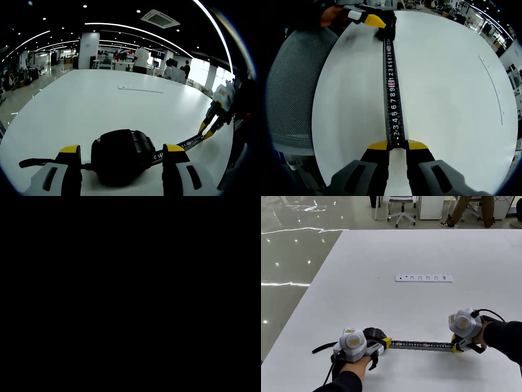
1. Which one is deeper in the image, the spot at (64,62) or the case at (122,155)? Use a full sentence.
Of the case at (122,155) and the spot at (64,62), the camera is farther from the spot at (64,62).
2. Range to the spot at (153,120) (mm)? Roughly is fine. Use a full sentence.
The spot at (153,120) sits 256 mm from the camera.
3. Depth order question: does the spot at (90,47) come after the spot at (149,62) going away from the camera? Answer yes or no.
No
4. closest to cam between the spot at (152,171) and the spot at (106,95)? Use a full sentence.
Of the spot at (152,171) and the spot at (106,95), the lower depth value goes to the spot at (152,171).
